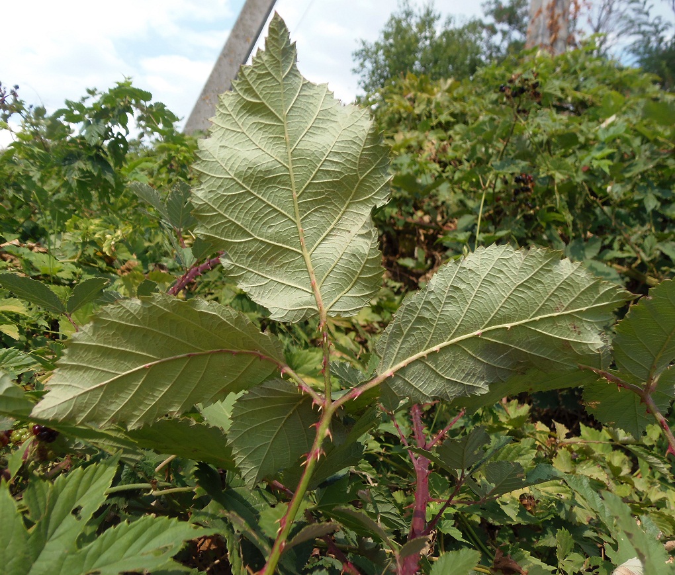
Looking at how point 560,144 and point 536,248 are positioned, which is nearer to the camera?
point 536,248

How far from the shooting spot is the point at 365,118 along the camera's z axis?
54 cm

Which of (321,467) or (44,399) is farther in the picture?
(321,467)

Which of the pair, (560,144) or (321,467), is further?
(560,144)

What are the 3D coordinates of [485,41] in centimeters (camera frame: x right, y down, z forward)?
(646, -1074, 2059)

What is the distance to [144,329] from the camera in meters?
0.46

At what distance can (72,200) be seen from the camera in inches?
61.1

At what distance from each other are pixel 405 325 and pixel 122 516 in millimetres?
390

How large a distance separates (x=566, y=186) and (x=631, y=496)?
1.28 m

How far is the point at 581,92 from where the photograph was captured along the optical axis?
9.51ft

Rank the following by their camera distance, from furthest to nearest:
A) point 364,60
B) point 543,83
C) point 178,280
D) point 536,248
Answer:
1. point 364,60
2. point 543,83
3. point 178,280
4. point 536,248

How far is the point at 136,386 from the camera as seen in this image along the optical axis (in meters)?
0.46

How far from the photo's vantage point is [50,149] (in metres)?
1.60

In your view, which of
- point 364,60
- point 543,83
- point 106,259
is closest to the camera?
point 106,259

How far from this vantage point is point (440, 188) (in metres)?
2.27

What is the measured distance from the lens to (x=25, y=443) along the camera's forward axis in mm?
499

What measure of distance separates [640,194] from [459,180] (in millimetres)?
740

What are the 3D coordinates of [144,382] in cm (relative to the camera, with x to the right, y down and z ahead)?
(-19, 9, 46)

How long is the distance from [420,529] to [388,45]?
16459 millimetres

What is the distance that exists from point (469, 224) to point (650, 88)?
92.6 inches

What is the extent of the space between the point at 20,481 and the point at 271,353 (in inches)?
15.0

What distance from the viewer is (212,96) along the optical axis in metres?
3.85

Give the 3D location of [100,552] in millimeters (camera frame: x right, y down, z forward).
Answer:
(-211, 236, 420)
